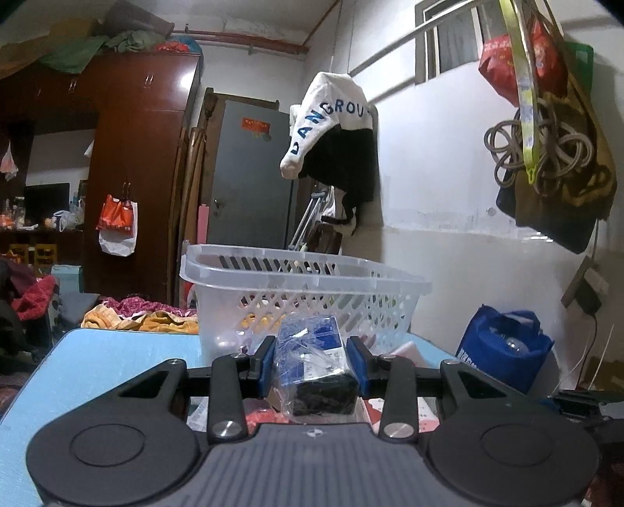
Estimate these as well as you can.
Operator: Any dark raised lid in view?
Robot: No.
